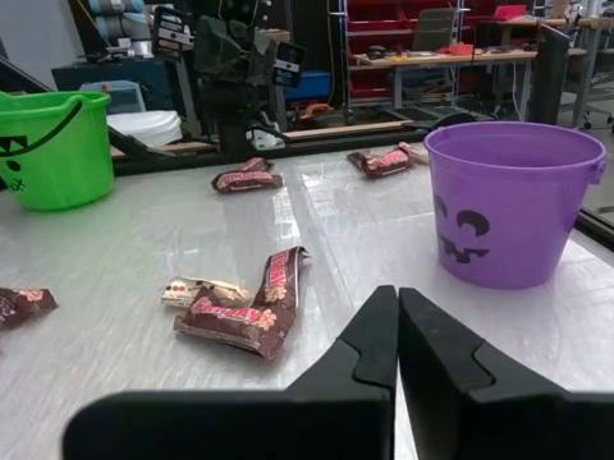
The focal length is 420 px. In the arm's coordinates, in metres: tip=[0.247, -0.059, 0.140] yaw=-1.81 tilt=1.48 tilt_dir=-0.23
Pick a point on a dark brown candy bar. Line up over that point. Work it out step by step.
Dark brown candy bar: pixel (9, 306)
Going straight down, the gripper lands: below the image
Offset right in the image ≈ -0.304 m
Offset up in the image ≈ 0.183 m
Image right, in the arm's axes = (cos(yaw), sin(yaw)) = (cos(-1.81), sin(-1.81)) = (-0.237, -0.972)
Image up, in the arm's axes = (-sin(yaw), cos(yaw)) = (0.972, -0.237)
Move = offset right × image right + offset up × image up = -0.304 × (-0.237, -0.972) + 0.183 × (0.972, -0.237) = (0.250, 0.252) m
New position = tip + move = (0.247, -0.059) + (0.250, 0.252) = (0.497, 0.193) m
Length of the move = √(0.250² + 0.252²) = 0.355 m
Already lined up (within 0.02 m)? 0.355 ≥ 0.02, so no
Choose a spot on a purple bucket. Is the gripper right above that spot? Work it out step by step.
Purple bucket: pixel (516, 170)
Going straight down, the gripper lands: below the image
Offset right in the image ≈ 0.098 m
Offset up in the image ≈ 0.195 m
Image right, in the arm's axes = (cos(yaw), sin(yaw)) = (cos(-1.81), sin(-1.81)) = (-0.237, -0.972)
Image up, in the arm's axes = (-sin(yaw), cos(yaw)) = (0.972, -0.237)
Move = offset right × image right + offset up × image up = 0.098 × (-0.237, -0.972) + 0.195 × (0.972, -0.237) = (0.166, -0.141) m
New position = tip + move = (0.247, -0.059) + (0.166, -0.141) = (0.413, -0.200) m
Length of the move = √(0.166² + (-0.141)²) = 0.218 m
Lined up (within 0.02 m)? 0.218 ≥ 0.02, so no
